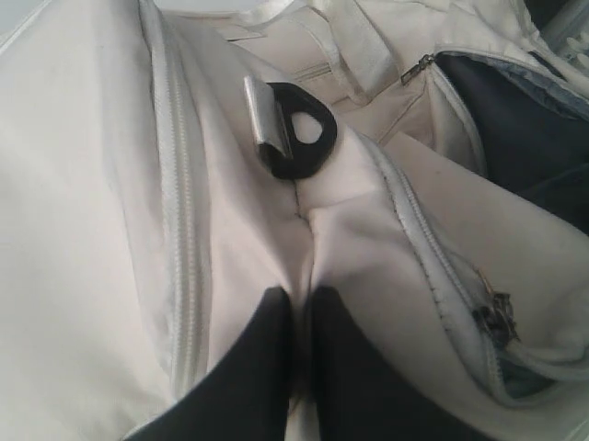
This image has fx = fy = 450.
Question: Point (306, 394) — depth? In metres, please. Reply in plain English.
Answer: Measured from the camera, point (306, 394) is 0.102 metres away.

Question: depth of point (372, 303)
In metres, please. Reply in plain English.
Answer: The distance between the lens and point (372, 303) is 0.118 metres.

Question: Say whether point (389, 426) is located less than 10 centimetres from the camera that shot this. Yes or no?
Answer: yes

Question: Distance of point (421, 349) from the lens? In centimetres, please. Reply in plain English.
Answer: Point (421, 349) appears at a camera distance of 11.7 centimetres.

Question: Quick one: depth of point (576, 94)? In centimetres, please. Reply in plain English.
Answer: Along the camera's viewing axis, point (576, 94) is 32.2 centimetres out.

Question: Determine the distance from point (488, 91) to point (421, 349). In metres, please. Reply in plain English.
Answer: Taking depth into account, point (488, 91) and point (421, 349) are 0.306 metres apart.

